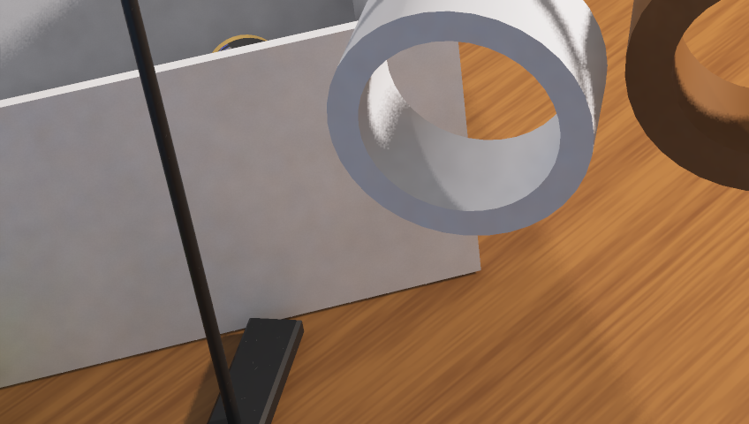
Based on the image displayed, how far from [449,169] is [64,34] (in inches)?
19.67

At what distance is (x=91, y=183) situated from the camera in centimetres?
73.6

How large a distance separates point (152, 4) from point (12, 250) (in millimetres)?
310

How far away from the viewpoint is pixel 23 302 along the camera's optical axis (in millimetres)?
768

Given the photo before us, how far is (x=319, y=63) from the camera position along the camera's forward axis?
2.383 ft

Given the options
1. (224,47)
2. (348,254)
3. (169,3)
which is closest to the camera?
(348,254)

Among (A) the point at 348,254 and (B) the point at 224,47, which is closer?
(A) the point at 348,254

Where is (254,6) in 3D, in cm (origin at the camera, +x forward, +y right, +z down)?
(102.9, -8.4, -14.4)

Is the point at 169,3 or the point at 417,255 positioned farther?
the point at 169,3

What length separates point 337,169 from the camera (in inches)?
30.12

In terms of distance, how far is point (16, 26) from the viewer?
3.269 feet

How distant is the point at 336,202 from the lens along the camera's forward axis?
0.78 m

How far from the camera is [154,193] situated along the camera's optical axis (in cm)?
74.8

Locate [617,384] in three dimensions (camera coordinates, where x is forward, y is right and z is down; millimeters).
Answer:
(744, 124, 88)

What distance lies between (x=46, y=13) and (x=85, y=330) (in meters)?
0.30

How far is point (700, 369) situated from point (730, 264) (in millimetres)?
86

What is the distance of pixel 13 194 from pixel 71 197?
1.13 inches

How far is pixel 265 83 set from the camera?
72.6cm

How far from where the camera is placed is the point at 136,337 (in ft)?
2.62

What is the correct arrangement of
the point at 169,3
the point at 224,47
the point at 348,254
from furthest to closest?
the point at 169,3 → the point at 224,47 → the point at 348,254

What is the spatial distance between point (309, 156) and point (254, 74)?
5.8 centimetres

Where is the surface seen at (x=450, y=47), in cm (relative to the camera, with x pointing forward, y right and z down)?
(73.8, 3.9, -8.3)
